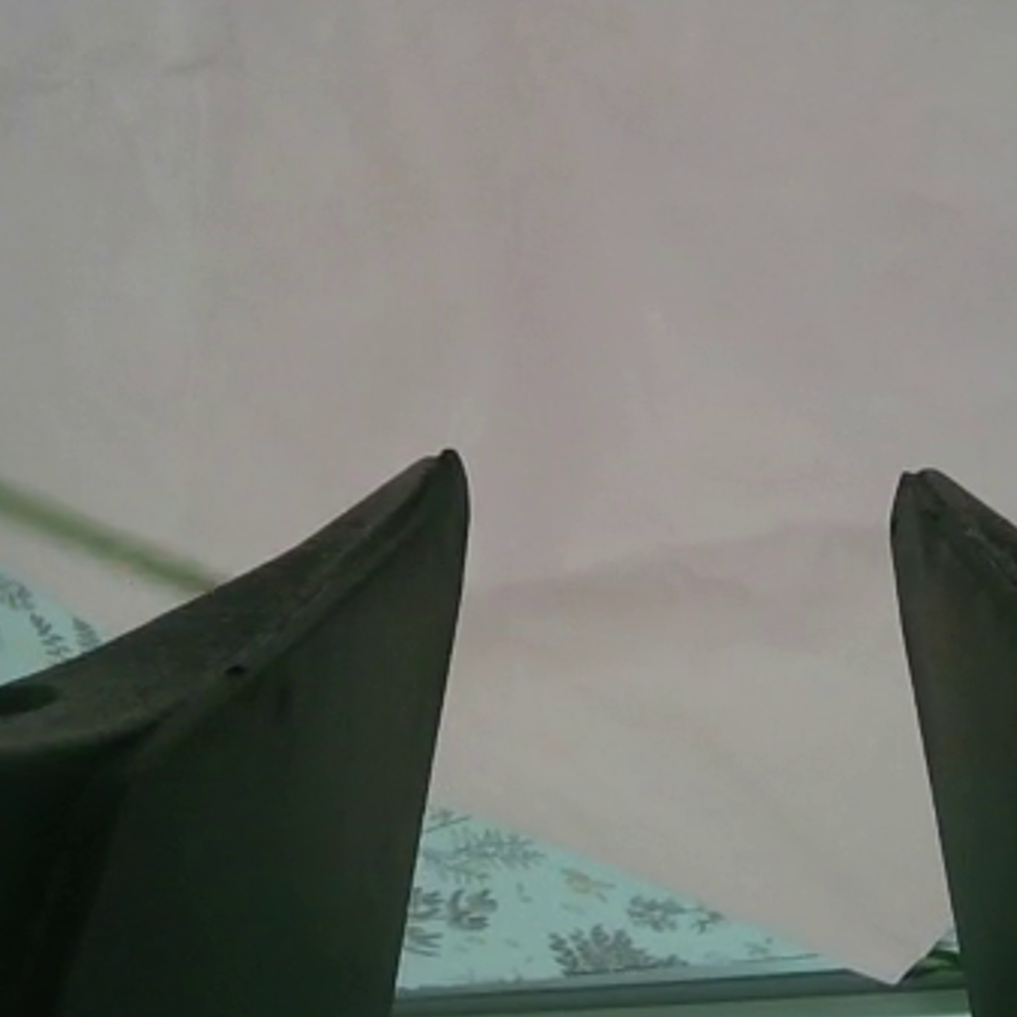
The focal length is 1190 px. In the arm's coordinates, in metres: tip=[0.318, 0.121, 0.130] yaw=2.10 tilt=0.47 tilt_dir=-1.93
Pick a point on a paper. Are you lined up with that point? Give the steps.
Paper: at (701, 73)
Spot straight below the gripper: (862, 169)
Gap right in the picture ≈ -0.035 m
Gap up in the picture ≈ 0.017 m
Picture right, in the arm's axes = (cos(yaw), sin(yaw)) = (cos(2.10), sin(2.10)) = (-0.505, 0.863)
Picture up, in the arm's axes = (-sin(yaw), cos(yaw)) = (-0.863, -0.505)
Move = gap right * picture right + gap up * picture up = -0.035 * (-0.505, 0.863) + 0.017 * (-0.863, -0.505) = (0.003, -0.039) m
Target = tip + move = (0.318, 0.121) + (0.003, -0.039) = (0.321, 0.082) m
Length of the move = sqrt(0.003^2 + (-0.039)^2) = 0.039 m
Lined up (within 0.02 m)? 0.039 >= 0.02, so no
